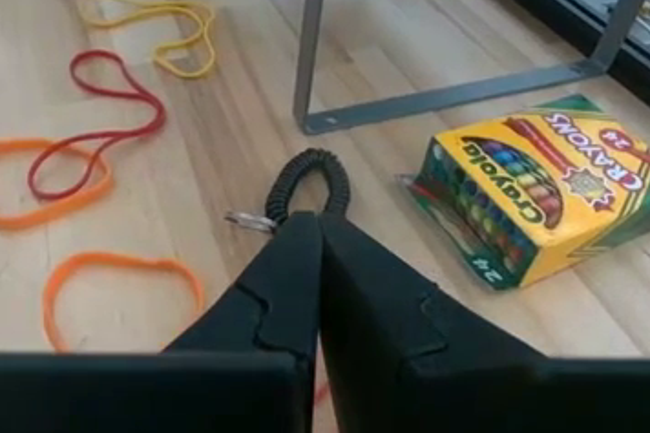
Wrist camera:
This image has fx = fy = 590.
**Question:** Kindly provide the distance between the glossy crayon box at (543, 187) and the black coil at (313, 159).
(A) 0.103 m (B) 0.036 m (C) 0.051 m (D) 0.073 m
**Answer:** A

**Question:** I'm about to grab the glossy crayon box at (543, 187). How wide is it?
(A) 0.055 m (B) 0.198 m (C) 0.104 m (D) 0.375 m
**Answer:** C

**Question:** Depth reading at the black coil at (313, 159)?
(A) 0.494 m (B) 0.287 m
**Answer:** B

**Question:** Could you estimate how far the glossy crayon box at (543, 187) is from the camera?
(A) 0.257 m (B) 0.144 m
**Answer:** A

